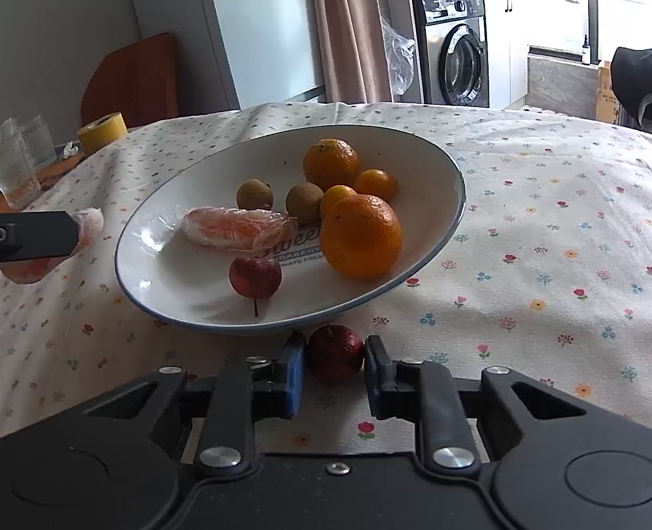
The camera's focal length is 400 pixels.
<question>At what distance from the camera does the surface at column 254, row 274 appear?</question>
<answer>190 mm</answer>
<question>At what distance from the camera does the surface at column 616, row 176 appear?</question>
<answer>237 mm</answer>
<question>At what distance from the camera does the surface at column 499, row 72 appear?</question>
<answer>1893 mm</answer>
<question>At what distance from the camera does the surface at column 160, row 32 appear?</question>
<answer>1021 mm</answer>
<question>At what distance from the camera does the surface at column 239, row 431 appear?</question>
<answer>65 mm</answer>
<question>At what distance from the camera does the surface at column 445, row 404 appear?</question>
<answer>75 mm</answer>
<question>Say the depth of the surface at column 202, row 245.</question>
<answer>241 mm</answer>
